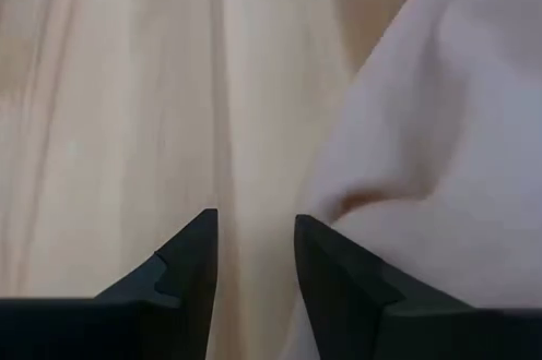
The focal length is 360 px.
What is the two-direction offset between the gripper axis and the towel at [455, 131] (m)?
0.066 right / 0.025 up
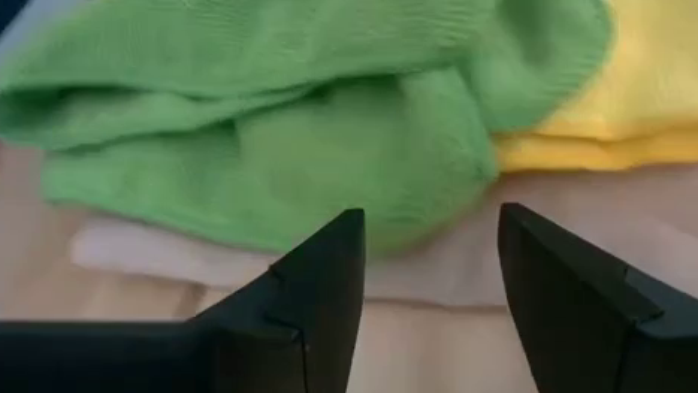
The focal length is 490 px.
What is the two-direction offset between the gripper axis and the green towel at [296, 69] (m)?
0.038 left / 0.028 up
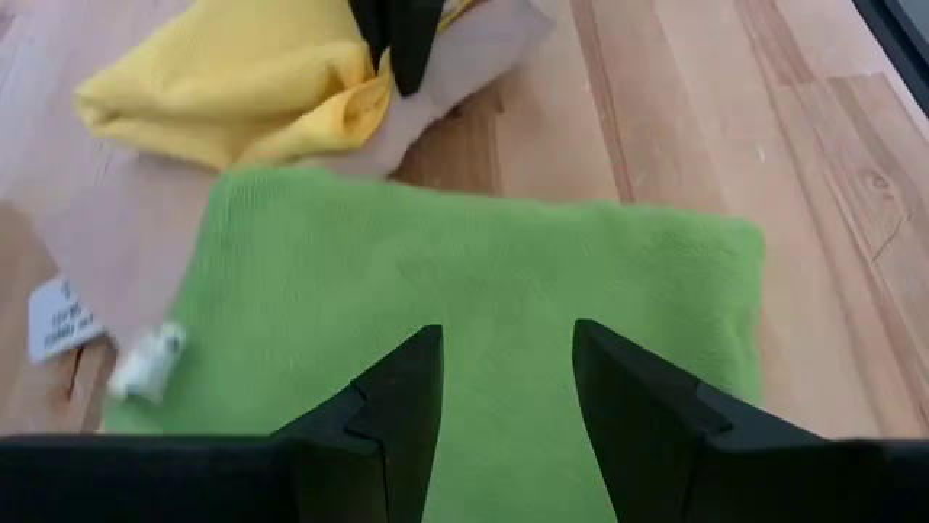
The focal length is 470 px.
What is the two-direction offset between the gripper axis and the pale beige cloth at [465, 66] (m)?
0.012 left / 0.069 up
